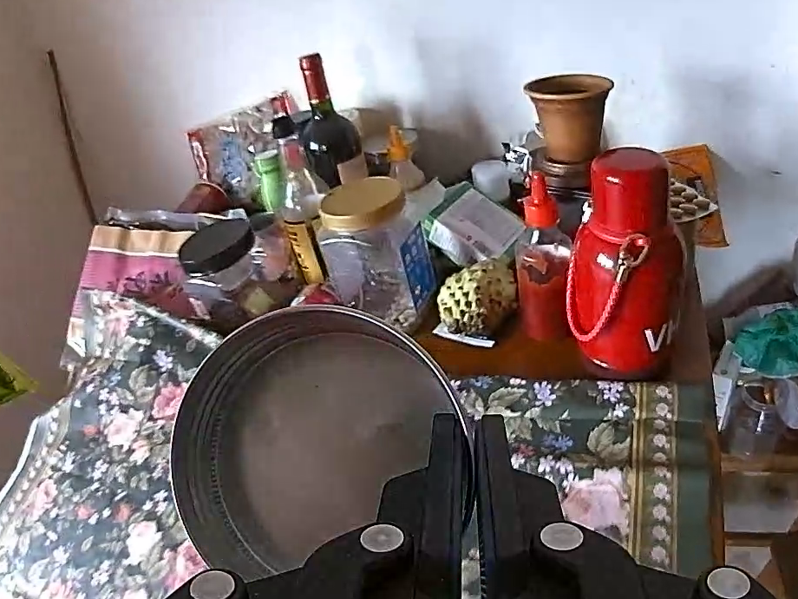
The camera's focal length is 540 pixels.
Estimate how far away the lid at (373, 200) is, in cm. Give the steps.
Real size ~ 8.5 cm
Opposite edges: (320, 214), (403, 193)
Size in pixels = sqrt((403 - 320)**2 + (214 - 193)**2) = 86 px
Distance from the camera = focal length * real size / size in pixels = 540 * 8.5 / 86 = 53.4 cm
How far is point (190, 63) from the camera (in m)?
0.762
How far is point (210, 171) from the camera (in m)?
0.846
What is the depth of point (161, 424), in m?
0.521
